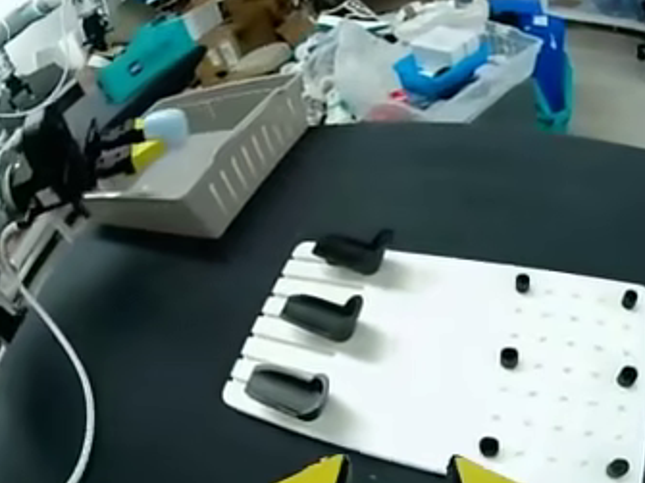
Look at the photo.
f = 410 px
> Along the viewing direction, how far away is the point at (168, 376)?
33.8 cm.
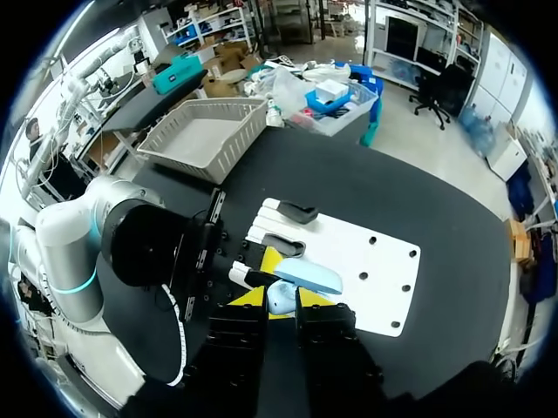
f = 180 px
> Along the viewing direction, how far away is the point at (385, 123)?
148.7 cm.
